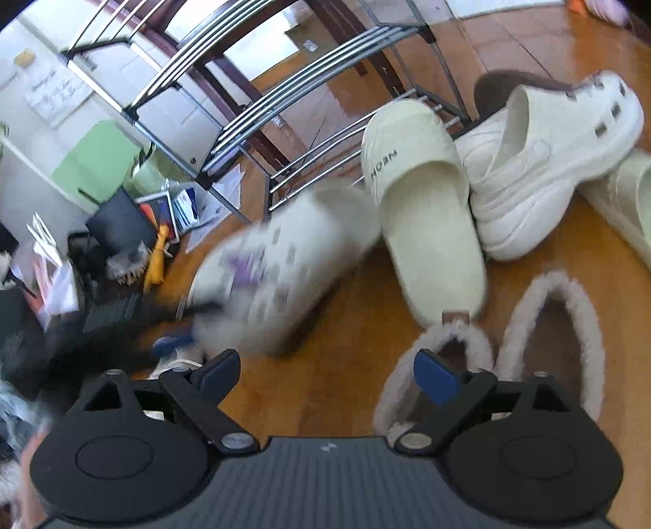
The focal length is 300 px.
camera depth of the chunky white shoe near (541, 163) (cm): 21
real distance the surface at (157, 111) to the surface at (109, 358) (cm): 151
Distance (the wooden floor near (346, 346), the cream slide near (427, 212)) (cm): 19
